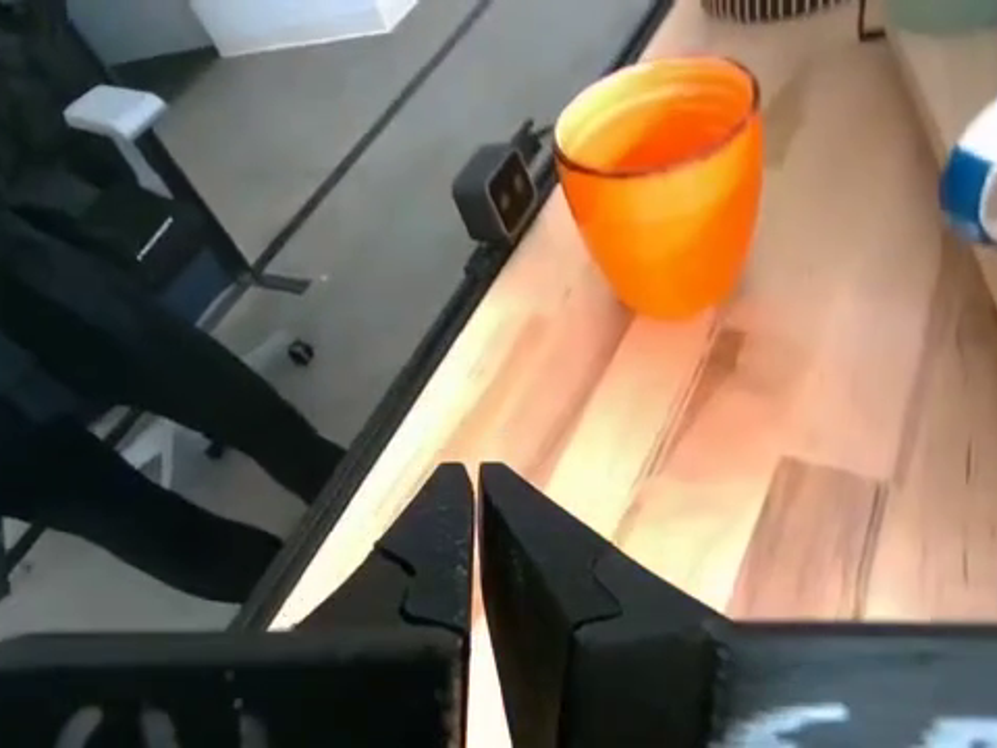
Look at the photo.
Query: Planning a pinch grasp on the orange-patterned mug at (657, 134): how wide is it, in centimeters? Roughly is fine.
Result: roughly 8 centimeters
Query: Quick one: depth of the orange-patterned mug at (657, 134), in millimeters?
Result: roughly 325 millimeters
